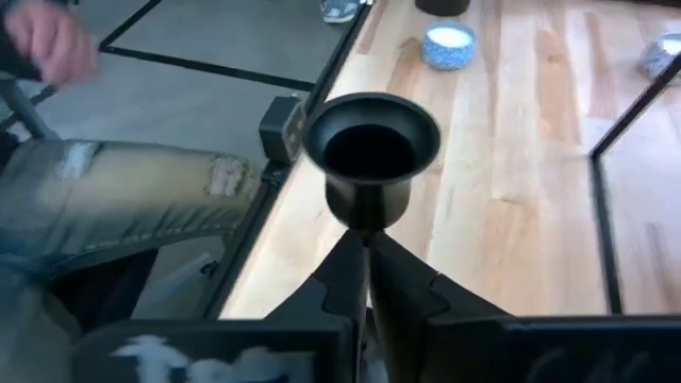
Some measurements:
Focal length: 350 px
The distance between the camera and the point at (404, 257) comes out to 9 cm.
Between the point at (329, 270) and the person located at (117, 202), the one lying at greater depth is the person located at (117, 202).
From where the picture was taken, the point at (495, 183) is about 32 cm away.
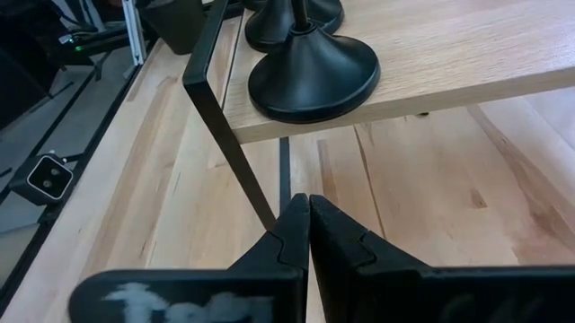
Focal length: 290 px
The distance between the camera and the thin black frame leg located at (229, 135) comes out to 15 cm.
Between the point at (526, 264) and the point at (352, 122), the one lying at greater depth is the point at (526, 264).
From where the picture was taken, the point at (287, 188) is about 30 cm away.
